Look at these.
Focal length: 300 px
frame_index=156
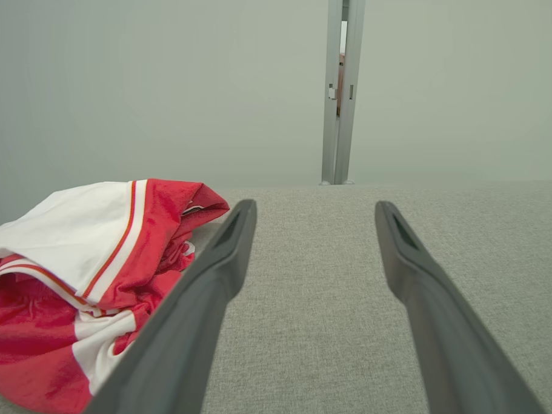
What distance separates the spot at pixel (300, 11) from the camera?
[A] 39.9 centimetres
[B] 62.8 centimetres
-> [B]
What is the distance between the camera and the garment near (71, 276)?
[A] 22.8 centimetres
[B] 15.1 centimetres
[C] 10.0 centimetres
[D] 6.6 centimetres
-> [A]
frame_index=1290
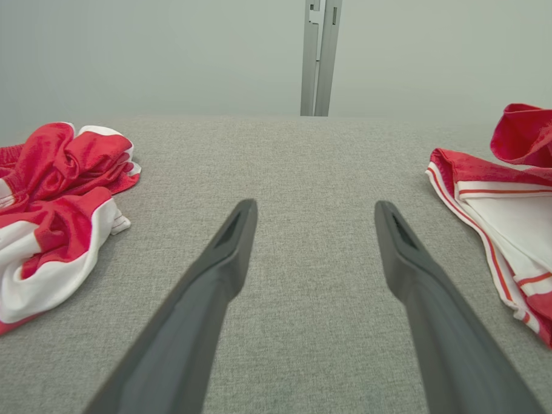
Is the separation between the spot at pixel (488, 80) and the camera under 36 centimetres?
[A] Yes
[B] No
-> [B]
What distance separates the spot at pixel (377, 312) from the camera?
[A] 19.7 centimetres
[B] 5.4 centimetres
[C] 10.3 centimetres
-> [A]
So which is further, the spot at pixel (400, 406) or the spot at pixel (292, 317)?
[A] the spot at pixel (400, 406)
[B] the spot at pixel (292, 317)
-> [B]
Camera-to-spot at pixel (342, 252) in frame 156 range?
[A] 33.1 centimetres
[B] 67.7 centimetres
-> [A]
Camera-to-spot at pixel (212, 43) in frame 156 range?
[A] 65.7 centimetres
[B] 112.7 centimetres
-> [A]
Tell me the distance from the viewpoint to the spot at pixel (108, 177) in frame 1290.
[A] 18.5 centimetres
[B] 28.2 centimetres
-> [B]
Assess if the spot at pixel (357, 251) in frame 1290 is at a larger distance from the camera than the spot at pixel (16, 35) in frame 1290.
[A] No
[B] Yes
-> [A]
